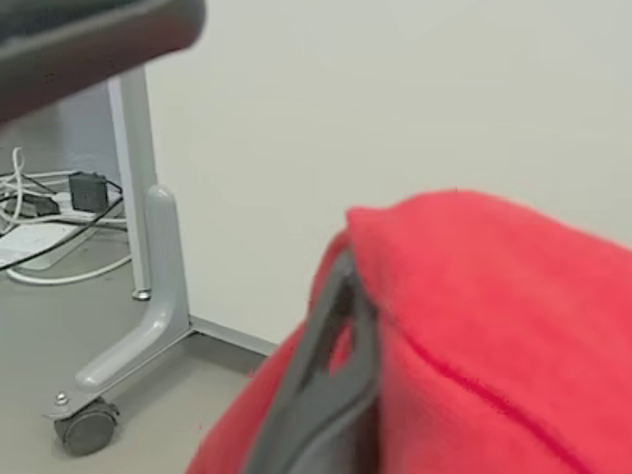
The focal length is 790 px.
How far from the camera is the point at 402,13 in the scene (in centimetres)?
67.1

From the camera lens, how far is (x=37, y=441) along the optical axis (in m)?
0.92

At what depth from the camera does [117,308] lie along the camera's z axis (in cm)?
116.9

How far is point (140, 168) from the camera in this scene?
0.91 meters

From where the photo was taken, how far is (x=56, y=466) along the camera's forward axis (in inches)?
34.55

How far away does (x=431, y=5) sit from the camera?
0.65 meters

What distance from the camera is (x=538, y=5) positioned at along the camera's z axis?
1.972ft

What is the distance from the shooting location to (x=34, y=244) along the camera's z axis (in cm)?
130.7

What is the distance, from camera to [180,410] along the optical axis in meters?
0.95
